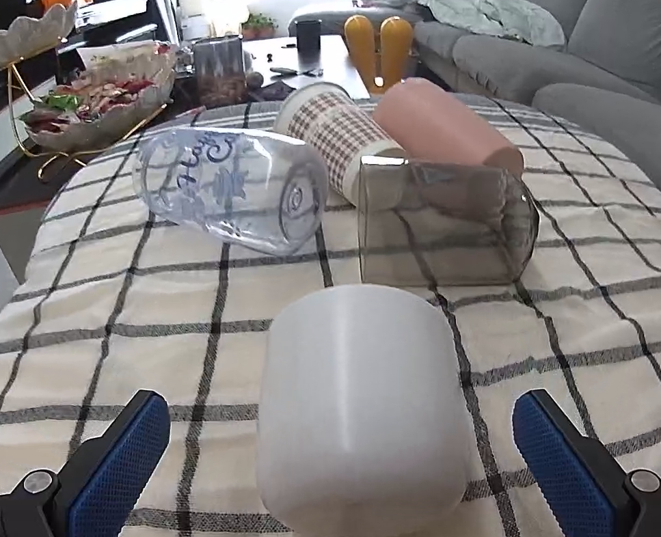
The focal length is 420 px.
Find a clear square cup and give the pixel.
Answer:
[446, 225]

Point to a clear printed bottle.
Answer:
(231, 190)

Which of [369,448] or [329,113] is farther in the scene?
[329,113]

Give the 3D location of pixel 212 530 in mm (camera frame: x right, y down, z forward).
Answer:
(-43, 94, 125)

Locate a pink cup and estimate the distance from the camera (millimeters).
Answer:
(446,132), 261 millimeters

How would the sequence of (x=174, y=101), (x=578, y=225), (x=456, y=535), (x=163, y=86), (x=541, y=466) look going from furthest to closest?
1. (x=174, y=101)
2. (x=163, y=86)
3. (x=578, y=225)
4. (x=456, y=535)
5. (x=541, y=466)

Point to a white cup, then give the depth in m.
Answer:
[361, 419], 0.097 m

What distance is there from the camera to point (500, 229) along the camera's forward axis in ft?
0.666

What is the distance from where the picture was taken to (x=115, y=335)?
0.199 metres

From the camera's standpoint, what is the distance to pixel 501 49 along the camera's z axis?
1220 millimetres

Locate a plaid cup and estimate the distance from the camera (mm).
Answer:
[335, 132], 268 mm

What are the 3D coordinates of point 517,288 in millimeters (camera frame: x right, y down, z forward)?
(105, 11, 219)

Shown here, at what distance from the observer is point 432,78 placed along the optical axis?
201.0cm

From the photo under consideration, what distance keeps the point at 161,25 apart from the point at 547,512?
3.408 meters

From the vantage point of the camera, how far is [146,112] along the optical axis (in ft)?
1.791

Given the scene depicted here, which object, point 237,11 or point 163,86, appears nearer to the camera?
point 163,86

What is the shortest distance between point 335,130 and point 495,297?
147 millimetres

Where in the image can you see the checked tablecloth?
[210,316]

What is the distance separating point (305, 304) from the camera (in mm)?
129

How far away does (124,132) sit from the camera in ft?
1.749

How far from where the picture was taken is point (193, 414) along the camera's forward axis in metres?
0.165

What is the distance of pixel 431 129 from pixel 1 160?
6.327 feet

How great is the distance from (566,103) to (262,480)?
1068mm
